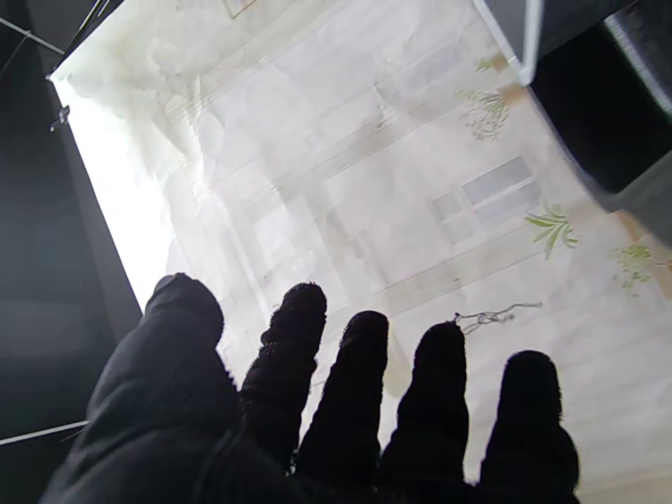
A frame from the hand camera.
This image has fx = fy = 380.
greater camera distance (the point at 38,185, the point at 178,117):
the point at 38,185
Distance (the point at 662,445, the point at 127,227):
105.8 cm
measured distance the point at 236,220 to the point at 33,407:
242.9 cm
